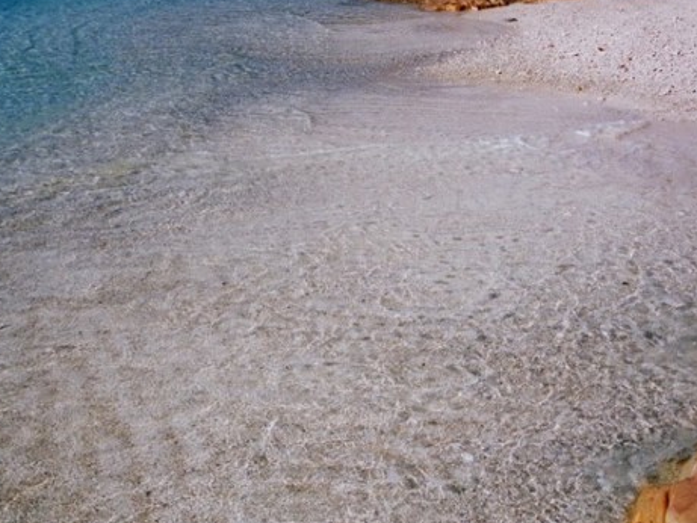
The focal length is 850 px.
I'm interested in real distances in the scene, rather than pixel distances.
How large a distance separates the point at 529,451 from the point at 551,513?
0.43 m

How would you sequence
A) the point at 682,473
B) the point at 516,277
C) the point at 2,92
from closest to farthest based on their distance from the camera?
the point at 682,473
the point at 516,277
the point at 2,92

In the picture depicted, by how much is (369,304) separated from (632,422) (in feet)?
6.11

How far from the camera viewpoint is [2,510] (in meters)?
4.00

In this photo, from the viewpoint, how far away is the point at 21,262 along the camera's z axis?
20.8ft

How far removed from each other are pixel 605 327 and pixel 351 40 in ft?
30.9

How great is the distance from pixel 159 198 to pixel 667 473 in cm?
482

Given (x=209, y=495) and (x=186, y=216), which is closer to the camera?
(x=209, y=495)

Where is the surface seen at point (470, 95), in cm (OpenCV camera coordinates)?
(144, -195, 988)

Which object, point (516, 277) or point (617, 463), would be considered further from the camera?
point (516, 277)

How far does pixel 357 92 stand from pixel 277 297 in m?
5.21

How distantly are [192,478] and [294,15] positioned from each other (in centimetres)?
1282

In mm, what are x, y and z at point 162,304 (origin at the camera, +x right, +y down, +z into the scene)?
(-1215, 279, 5674)

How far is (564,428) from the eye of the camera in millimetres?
4349

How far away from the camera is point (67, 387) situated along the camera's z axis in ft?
16.0

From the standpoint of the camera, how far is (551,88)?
9.94 m

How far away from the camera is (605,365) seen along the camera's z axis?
4.82m

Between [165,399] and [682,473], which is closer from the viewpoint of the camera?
[682,473]

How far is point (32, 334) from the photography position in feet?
17.7

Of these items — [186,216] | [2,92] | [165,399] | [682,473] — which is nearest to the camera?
[682,473]

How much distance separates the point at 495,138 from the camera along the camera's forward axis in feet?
27.2

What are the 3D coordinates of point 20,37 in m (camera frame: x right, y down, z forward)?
(-5.40, -3.71, 14.24)

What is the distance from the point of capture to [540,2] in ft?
52.9
